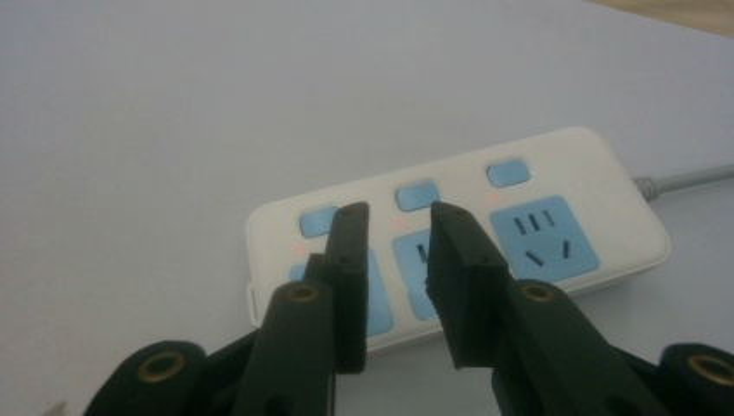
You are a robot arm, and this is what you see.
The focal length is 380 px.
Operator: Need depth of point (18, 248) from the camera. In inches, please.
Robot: 7.4 in
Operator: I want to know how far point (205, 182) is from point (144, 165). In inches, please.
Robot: 1.5 in
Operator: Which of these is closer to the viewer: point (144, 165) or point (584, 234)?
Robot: point (584, 234)
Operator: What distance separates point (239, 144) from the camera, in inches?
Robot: 8.4 in
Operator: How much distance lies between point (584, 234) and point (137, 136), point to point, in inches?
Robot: 9.3 in
